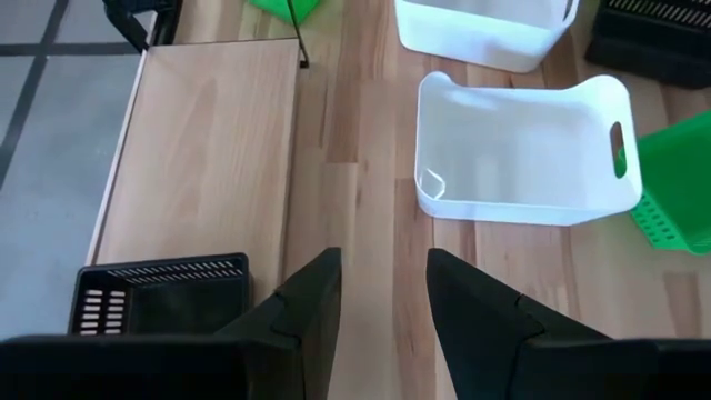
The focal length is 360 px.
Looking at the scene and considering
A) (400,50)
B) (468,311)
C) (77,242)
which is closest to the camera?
(468,311)

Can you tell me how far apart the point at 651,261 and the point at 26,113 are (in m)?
2.17

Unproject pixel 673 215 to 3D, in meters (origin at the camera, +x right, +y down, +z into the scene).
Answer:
(0.331, 0.012, 0.374)

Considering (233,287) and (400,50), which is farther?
(400,50)

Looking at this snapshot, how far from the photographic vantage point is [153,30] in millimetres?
483

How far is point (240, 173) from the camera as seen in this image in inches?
15.48

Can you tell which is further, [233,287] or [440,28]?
[440,28]

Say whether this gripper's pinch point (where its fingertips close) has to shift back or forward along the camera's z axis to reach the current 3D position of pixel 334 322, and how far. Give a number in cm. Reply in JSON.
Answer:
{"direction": "back", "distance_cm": 2.2}

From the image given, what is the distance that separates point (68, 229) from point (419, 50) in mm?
1525

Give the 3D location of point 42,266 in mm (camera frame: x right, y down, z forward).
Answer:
(-1182, 234, 1333)

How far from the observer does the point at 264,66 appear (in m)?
0.43

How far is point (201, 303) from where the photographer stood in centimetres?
36.2

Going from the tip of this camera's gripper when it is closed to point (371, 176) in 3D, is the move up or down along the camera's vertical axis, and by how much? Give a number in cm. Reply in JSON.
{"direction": "up", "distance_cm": 5.1}

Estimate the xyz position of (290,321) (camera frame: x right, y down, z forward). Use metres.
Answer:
(-0.012, 0.020, 0.062)

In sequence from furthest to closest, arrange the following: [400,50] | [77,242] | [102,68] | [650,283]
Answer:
[102,68]
[77,242]
[400,50]
[650,283]

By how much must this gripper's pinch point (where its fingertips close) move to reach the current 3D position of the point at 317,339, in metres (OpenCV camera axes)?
(-0.018, 0.006, -0.043)

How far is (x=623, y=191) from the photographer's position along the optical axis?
32.4 centimetres

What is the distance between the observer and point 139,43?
18.09 inches

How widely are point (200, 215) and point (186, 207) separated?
2.0 centimetres

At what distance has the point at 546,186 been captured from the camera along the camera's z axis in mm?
401

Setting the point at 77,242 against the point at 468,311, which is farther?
the point at 77,242

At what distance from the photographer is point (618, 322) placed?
1.160ft

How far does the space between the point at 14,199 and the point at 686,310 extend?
6.628 ft

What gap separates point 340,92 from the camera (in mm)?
463

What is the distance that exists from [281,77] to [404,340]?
32.6 centimetres

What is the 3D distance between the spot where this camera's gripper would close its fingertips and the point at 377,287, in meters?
0.29

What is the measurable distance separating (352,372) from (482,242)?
192 millimetres
